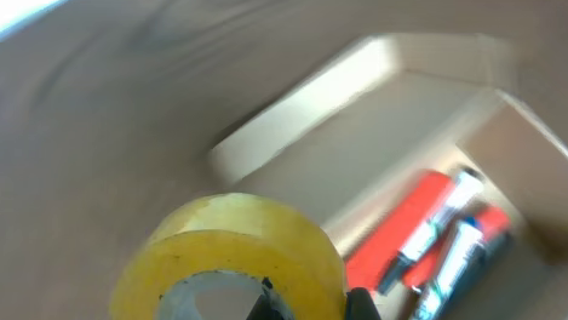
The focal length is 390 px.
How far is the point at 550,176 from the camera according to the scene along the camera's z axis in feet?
0.92

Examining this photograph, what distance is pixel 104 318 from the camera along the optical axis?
341 mm

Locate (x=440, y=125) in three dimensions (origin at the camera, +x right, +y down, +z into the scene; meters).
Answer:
(0.109, -0.024, 0.269)

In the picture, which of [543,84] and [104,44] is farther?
[104,44]

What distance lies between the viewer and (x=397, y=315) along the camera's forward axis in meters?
0.32

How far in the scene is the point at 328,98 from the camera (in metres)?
0.38

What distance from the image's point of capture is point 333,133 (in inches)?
13.65

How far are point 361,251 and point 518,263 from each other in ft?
0.45

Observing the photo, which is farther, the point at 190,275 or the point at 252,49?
the point at 252,49

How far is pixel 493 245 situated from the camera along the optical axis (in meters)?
0.32

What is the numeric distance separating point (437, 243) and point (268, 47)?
255 mm

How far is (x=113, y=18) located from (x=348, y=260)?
35.7 cm

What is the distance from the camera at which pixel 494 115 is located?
291 mm

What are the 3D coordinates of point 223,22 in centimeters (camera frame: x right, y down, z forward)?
(-6.4, -14.7, 43.1)

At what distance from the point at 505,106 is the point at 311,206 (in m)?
0.16

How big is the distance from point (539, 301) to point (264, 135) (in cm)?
26.3

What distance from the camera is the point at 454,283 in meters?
0.31

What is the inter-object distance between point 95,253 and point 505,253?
0.36 m

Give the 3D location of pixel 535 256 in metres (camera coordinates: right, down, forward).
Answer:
(0.219, 0.084, 0.326)

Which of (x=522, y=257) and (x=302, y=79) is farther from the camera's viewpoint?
(x=302, y=79)

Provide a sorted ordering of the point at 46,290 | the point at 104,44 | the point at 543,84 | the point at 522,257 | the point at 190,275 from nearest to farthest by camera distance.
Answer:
the point at 190,275, the point at 522,257, the point at 46,290, the point at 543,84, the point at 104,44

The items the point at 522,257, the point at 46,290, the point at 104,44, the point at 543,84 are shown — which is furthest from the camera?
the point at 104,44

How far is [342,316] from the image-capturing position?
0.08 meters
